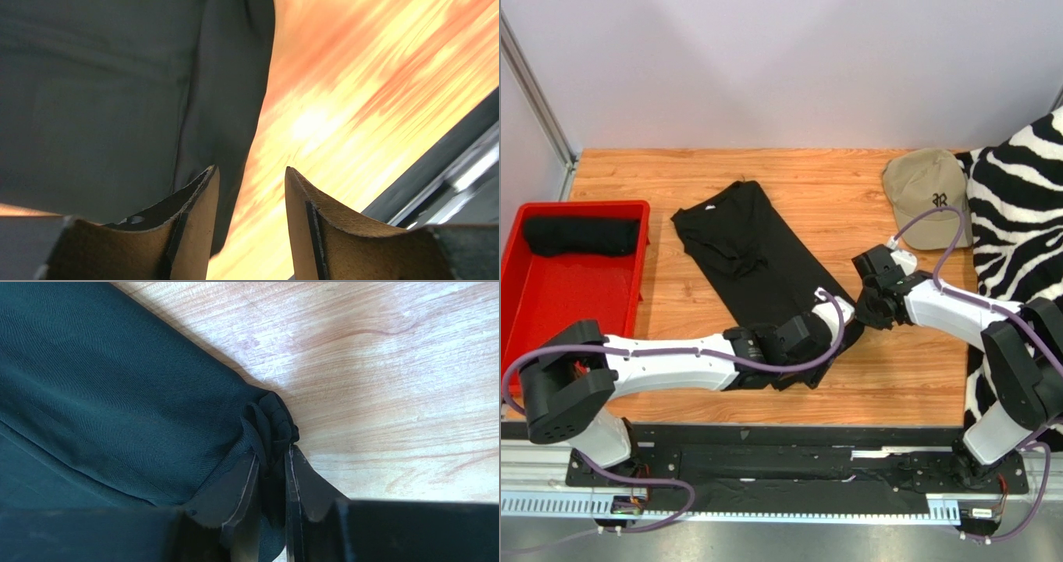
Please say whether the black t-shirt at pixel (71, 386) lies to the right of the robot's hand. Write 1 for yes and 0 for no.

0

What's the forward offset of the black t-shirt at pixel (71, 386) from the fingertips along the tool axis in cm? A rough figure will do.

3

